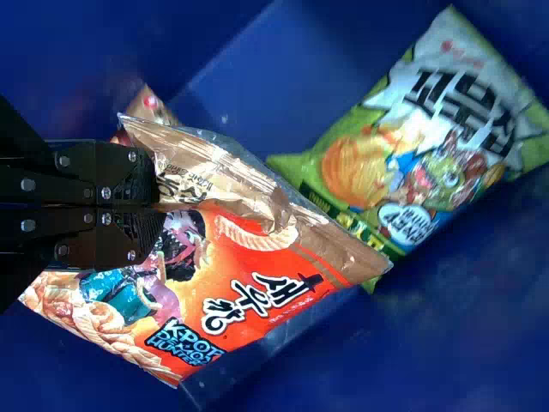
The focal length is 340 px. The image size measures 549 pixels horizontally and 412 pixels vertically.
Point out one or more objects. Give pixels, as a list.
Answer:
- orange snack bag (258, 299)

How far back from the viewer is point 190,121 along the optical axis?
25.7 centimetres
